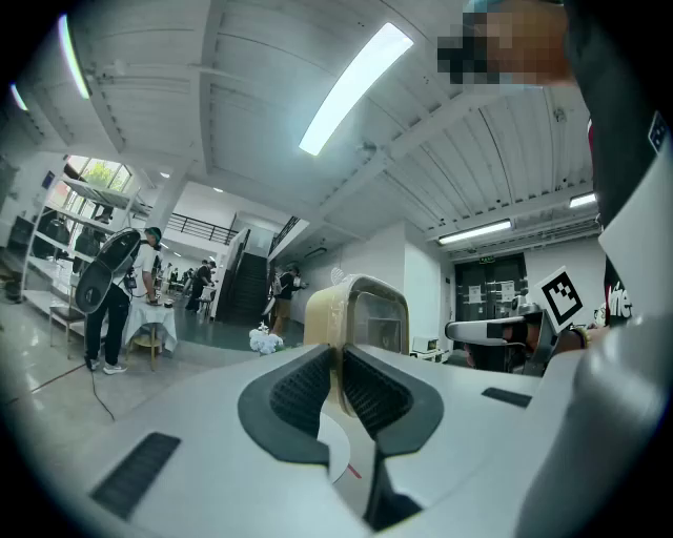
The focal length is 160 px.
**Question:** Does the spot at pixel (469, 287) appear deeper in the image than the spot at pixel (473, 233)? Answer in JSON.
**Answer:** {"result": true}

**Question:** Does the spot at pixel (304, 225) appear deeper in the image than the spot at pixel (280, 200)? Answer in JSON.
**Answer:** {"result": true}

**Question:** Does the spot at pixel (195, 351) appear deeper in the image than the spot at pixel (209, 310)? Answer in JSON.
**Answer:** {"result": false}

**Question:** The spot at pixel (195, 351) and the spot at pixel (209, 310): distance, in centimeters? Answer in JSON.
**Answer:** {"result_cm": 225}

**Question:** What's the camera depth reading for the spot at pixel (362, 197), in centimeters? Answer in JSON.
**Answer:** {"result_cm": 253}

